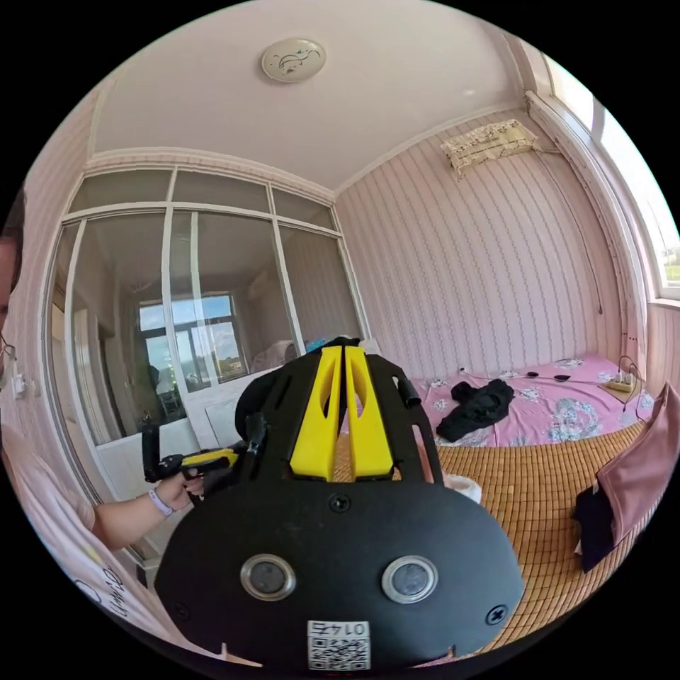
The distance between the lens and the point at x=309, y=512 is 4 centimeters.
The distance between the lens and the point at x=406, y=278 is 191 centimeters.
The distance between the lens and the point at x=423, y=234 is 166 centimeters.
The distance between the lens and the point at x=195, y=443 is 97 centimeters.
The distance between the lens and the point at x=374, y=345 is 219 centimeters.
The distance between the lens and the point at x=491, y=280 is 137 centimeters.
